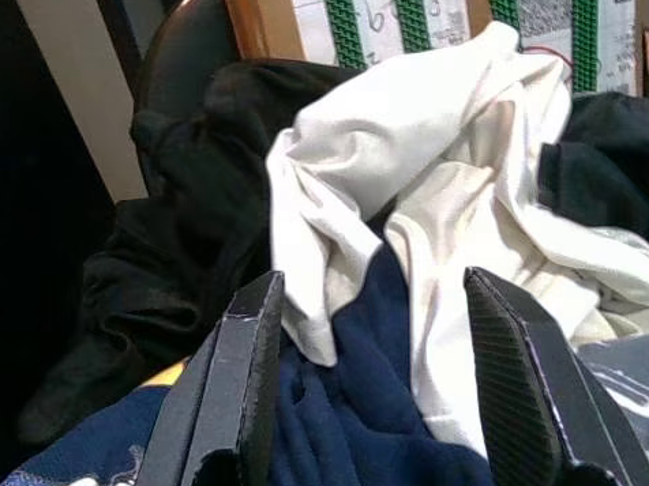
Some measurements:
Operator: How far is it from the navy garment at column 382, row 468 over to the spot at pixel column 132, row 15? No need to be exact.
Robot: Looks like 82 centimeters.
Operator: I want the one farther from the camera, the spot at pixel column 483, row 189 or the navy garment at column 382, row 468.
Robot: Farther: the spot at pixel column 483, row 189
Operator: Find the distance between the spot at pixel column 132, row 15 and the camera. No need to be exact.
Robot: Looks like 83 centimeters.
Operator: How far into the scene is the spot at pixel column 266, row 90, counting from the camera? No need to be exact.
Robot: About 29 centimeters.
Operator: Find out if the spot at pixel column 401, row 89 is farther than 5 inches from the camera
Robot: yes
